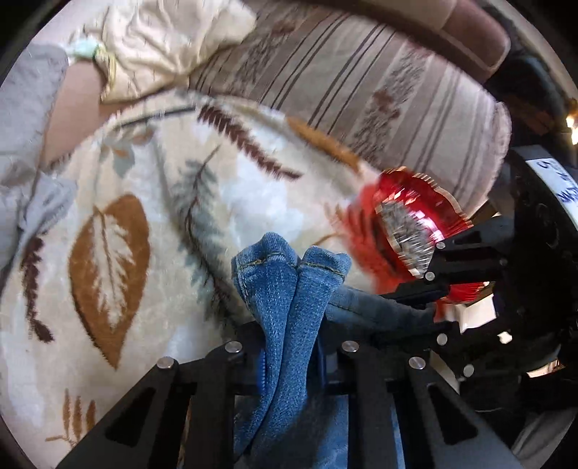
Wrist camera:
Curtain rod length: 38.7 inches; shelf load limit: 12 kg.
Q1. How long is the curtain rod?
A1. The curtain rod is 38.7 inches long.

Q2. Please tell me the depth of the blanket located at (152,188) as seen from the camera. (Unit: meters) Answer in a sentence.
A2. Measured from the camera, the blanket located at (152,188) is 0.214 m away.

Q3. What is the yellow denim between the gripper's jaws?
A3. The denim is blue, not yellow.

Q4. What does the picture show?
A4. A black gripper holds a piece of blue denim above a cream fabric with a leaf pattern, with a striped cushion-like item and a shiny red object nearby.

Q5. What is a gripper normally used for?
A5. Grasping and holding objects.

